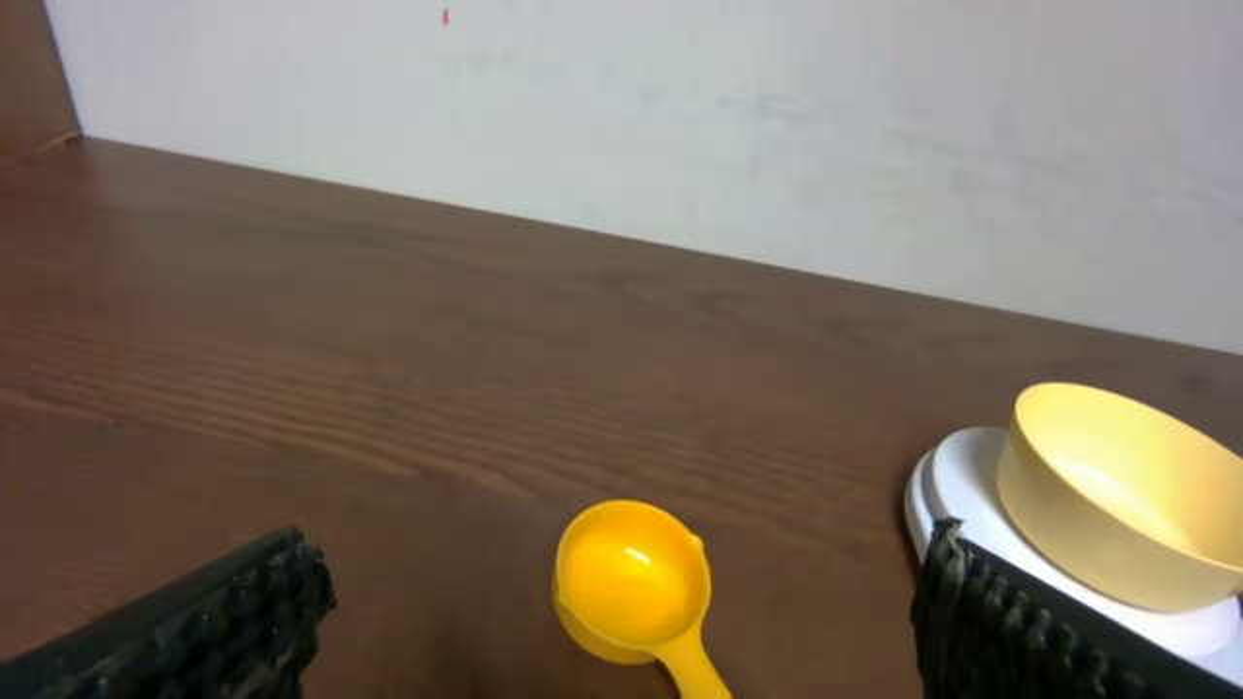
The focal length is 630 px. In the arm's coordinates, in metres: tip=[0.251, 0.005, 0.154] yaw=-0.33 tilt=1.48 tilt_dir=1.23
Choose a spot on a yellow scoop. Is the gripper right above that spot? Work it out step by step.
Yellow scoop: at (632, 583)
Where the gripper would land: below the image
Offset right in the image ~ 0.029 m
Offset up in the image ~ 0.122 m
Image right, in the arm's axes = (cos(yaw), sin(yaw)) = (cos(-0.33), sin(-0.33)) = (0.946, -0.324)
Image up, in the arm's axes = (-sin(yaw), cos(yaw)) = (0.324, 0.946)
Move = offset right * image right + offset up * image up = 0.029 * (0.946, -0.324) + 0.122 * (0.324, 0.946) = (0.067, 0.106) m
New position = tip + move = (0.251, 0.005) + (0.067, 0.106) = (0.318, 0.111) m
Length of the move = sqrt(0.067**2 + 0.106**2) = 0.125 m
Lined up (within 0.02 m)? 0.125 >= 0.02, so no
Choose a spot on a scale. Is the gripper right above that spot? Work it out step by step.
Scale: at (952, 486)
Where the gripper would land: below the image
Offset right in the image ~ 0.193 m
Offset up in the image ~ 0.179 m
Image right, in the arm's axes = (cos(yaw), sin(yaw)) = (cos(-0.33), sin(-0.33)) = (0.946, -0.324)
Image up, in the arm's axes = (-sin(yaw), cos(yaw)) = (0.324, 0.946)
Move = offset right * image right + offset up * image up = 0.193 * (0.946, -0.324) + 0.179 * (0.324, 0.946) = (0.241, 0.107) m
New position = tip + move = (0.251, 0.005) + (0.241, 0.107) = (0.492, 0.112) m
Length of the move = sqrt(0.241**2 + 0.107**2) = 0.264 m
Lined up (within 0.02 m)? 0.264 >= 0.02, so no
